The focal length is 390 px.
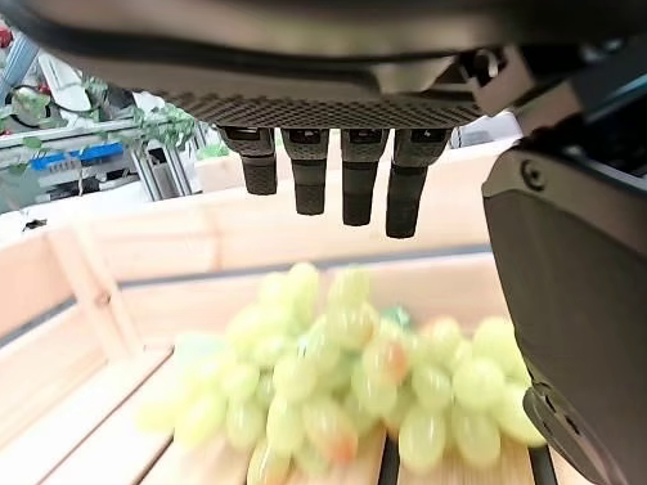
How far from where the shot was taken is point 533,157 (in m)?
0.061

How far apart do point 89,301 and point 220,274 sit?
12.5 cm

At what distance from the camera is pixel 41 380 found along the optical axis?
0.990ft

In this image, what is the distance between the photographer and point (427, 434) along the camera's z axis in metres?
0.174

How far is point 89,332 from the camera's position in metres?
0.341

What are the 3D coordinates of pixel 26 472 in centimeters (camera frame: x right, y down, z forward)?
(-17.6, 13.6, 23.3)

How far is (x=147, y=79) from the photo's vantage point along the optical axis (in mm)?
60

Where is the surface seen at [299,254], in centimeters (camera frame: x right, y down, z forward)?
(-1.8, 0.8, 29.5)

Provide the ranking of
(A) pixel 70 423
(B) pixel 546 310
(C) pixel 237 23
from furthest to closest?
(A) pixel 70 423, (B) pixel 546 310, (C) pixel 237 23

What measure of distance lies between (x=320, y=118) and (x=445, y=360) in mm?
152

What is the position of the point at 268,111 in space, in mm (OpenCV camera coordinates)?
(-11, -26, 78)

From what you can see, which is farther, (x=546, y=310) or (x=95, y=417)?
(x=95, y=417)

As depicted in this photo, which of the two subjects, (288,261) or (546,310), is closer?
(546,310)

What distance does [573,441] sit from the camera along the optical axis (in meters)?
0.079

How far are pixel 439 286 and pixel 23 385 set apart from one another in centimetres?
31.1

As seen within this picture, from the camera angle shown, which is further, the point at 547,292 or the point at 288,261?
the point at 288,261

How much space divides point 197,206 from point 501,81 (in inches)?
10.87

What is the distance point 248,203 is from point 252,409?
146mm

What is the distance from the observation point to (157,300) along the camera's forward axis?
1.150ft

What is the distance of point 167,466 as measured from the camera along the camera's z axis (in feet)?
0.693

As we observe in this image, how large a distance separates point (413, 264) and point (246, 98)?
22.0 cm

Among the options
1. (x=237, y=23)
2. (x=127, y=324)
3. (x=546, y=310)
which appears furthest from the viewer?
(x=127, y=324)

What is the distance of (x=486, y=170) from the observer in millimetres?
230
